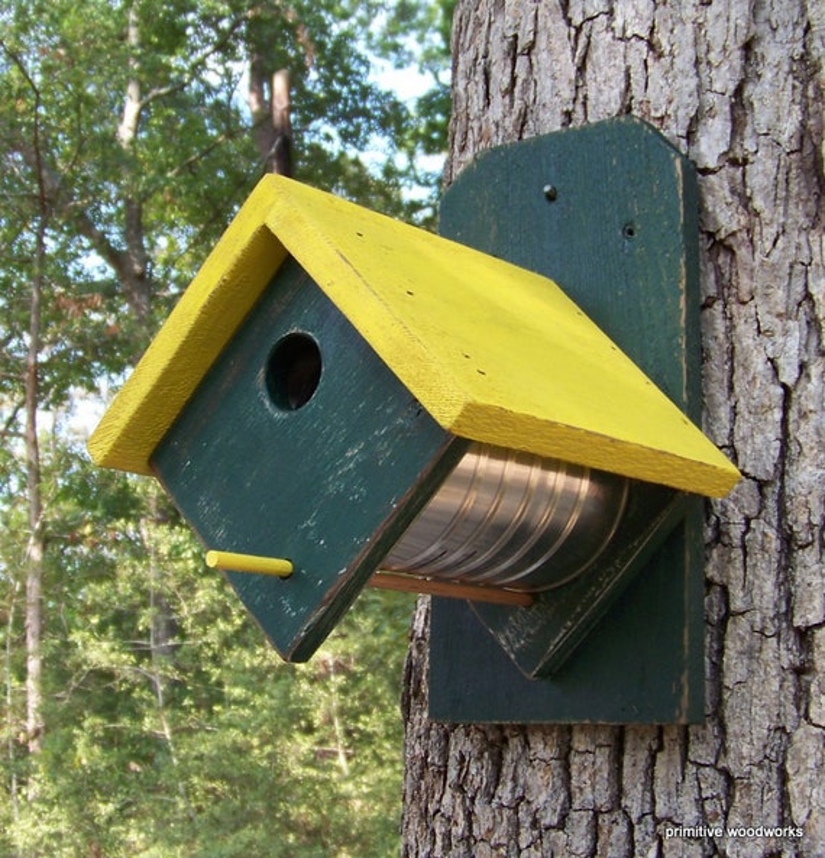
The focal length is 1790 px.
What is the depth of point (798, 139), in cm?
98.7
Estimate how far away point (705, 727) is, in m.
0.929
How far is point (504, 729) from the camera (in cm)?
102.3
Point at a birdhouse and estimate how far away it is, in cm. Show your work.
Location: (429, 414)
Opposite edges: (99, 427), (685, 392)
Size in the image = √((685 − 99)² + (427 − 392)²) = 587 px
Real size ≈ 30.0 cm
Depth = focal length × real size ÷ size in the image = 1790 × 30.0 ÷ 587 = 91.5 cm
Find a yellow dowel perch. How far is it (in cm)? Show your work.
Location: (249, 563)
Opposite edges: (206, 557), (294, 569)
Size in the image = √((294 − 206)² + (569 − 557)²) = 89 px
Real size ≈ 4.2 cm
Depth = focal length × real size ÷ size in the image = 1790 × 4.2 ÷ 89 = 84.5 cm
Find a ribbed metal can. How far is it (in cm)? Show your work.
Location: (513, 523)
Opposite edges: (391, 551), (625, 499)
Size in the image = √((625 − 391)² + (551 − 499)²) = 240 px
Real size ≈ 12.3 cm
Depth = focal length × real size ÷ size in the image = 1790 × 12.3 ÷ 240 = 91.7 cm
